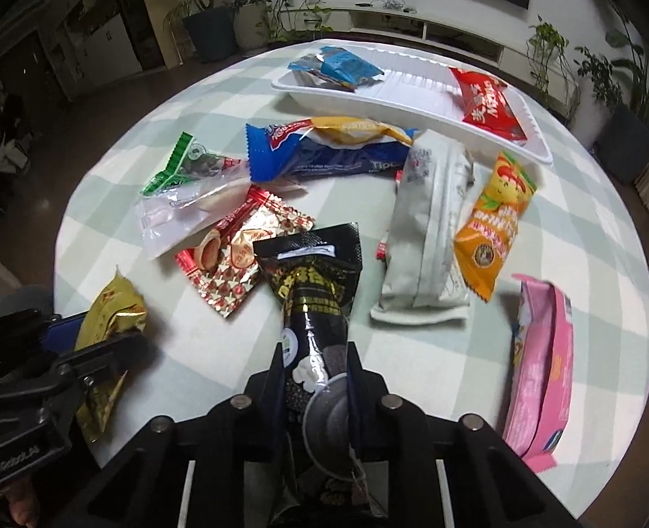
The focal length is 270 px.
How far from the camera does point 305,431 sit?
8.0 centimetres

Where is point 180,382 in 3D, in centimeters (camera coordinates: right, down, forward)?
(-7.4, 6.0, 11.5)

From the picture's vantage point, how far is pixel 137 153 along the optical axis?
222 mm

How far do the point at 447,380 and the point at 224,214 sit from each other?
0.500ft

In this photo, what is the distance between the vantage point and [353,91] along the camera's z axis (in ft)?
0.840

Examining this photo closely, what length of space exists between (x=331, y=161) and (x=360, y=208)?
0.037 m

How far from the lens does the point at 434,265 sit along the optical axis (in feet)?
0.341

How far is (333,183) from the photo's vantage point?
0.594 ft

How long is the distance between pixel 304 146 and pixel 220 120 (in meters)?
0.141

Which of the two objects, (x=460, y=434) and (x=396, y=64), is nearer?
(x=460, y=434)

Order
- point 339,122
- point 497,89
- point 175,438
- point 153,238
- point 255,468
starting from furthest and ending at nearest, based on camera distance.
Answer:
point 497,89 > point 339,122 > point 153,238 > point 255,468 > point 175,438

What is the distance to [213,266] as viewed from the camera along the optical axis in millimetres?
135

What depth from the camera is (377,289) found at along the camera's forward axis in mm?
141

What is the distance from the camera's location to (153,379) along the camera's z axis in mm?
115

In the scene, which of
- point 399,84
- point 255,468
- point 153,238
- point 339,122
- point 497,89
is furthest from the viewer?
point 399,84

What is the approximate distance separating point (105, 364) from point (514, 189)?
24.7 cm

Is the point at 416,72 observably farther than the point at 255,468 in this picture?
Yes

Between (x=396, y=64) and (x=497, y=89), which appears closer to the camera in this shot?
(x=497, y=89)

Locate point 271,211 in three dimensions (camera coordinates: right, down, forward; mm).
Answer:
(-30, -30, 150)

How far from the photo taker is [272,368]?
0.300 feet

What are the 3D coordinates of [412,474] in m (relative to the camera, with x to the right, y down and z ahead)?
(0.021, 0.048, 0.046)

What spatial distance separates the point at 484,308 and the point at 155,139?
0.330 m

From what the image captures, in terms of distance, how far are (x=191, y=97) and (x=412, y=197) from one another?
1.100 feet
